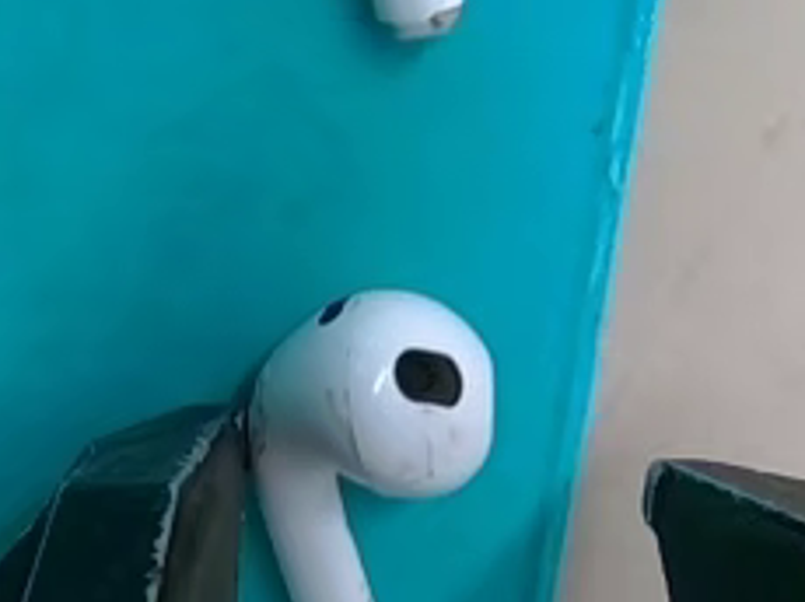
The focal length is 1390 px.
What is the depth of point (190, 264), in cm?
9.5
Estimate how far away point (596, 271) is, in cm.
10.6
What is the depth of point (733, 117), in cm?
10.4
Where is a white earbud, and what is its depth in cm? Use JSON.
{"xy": [376, 397], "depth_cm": 9.1}
